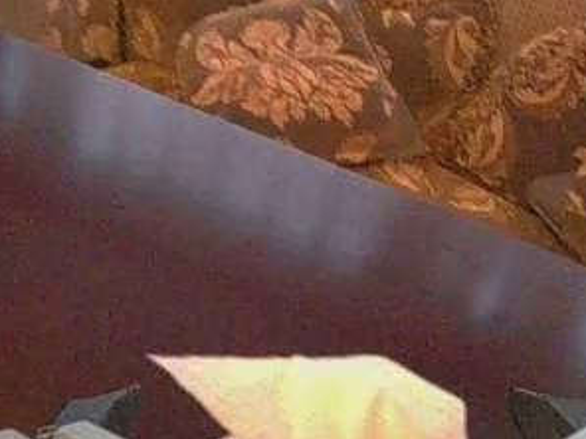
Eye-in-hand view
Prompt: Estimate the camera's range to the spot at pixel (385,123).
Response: 118.9 cm

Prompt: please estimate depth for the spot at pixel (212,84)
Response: 120.8 cm

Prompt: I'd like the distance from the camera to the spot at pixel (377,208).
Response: 36.8 cm

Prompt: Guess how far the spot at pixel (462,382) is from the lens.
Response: 28.1 cm

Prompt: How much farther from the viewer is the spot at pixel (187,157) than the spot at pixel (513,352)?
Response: 6.4 cm

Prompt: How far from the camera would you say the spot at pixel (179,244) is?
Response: 30.8 cm

